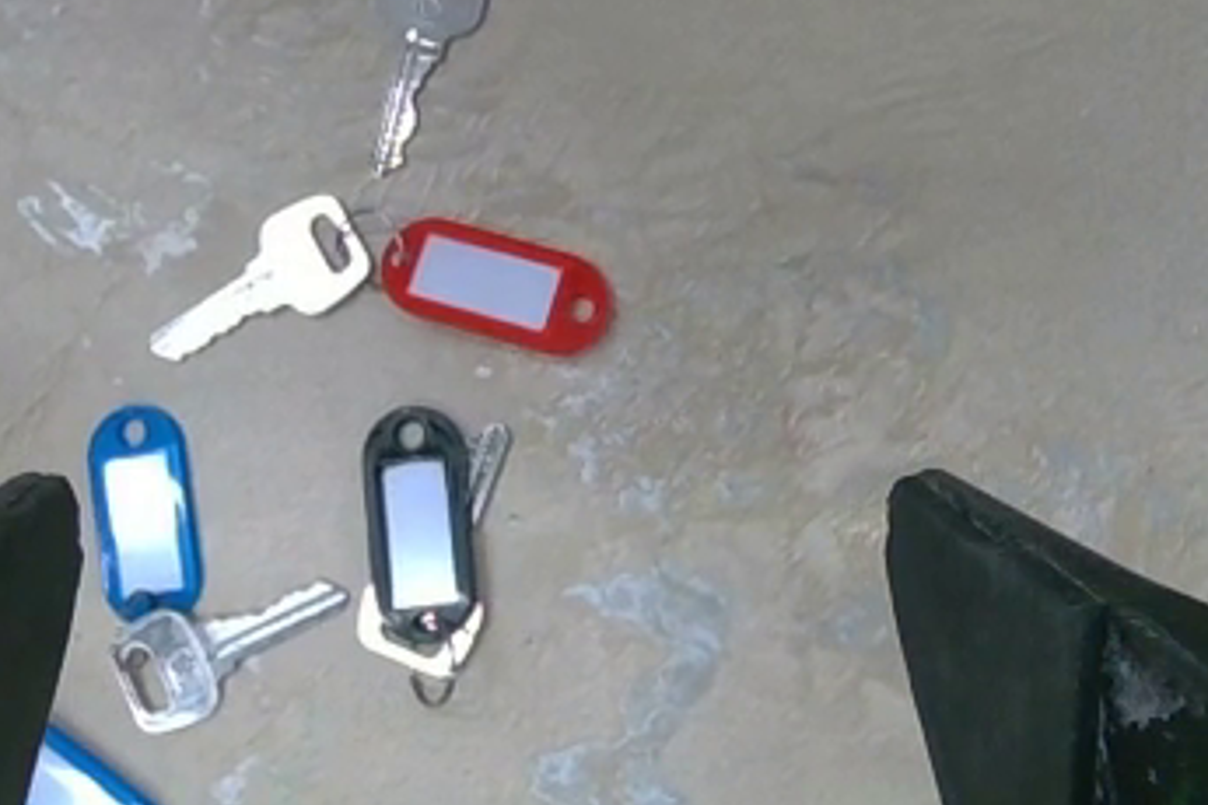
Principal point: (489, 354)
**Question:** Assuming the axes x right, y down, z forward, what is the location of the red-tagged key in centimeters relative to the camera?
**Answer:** (-0.2, -1.5, 28.8)

